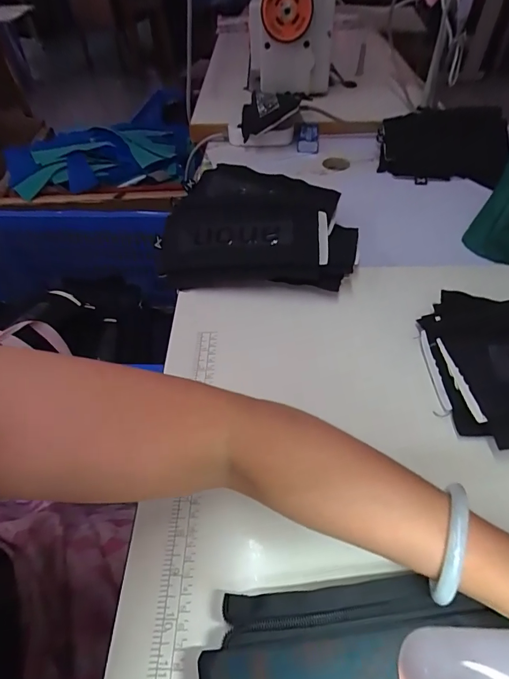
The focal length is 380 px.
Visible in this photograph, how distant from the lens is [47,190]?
0.90 metres

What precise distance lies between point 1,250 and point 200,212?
23.64 inches

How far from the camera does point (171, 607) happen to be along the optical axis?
262 mm

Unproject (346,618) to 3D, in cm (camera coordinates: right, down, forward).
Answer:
(5.8, 17.7, 24.3)

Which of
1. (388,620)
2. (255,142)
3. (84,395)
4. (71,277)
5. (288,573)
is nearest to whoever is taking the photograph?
(84,395)

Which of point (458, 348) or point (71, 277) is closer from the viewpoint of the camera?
point (458, 348)

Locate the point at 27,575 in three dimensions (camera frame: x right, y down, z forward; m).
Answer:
(-0.225, 0.234, 0.381)

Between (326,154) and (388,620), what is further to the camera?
(326,154)

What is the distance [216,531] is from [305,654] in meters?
0.10

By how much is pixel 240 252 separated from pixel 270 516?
0.969ft

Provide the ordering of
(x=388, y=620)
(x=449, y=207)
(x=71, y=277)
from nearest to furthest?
(x=388, y=620)
(x=449, y=207)
(x=71, y=277)

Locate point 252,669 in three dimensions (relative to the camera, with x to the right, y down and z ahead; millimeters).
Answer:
(-1, 195, 227)

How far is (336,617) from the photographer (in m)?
0.24

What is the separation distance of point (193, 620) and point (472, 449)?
25.7 centimetres

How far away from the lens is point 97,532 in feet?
1.39

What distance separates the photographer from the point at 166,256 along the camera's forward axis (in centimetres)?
48.7

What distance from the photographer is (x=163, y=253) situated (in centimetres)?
49.4

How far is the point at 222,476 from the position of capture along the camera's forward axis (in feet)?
0.79

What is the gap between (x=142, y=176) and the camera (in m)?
0.89

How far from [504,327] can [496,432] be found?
0.370 ft

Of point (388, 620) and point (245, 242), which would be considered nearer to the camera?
point (388, 620)

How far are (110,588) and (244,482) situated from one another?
241 mm

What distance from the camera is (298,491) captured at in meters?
0.23
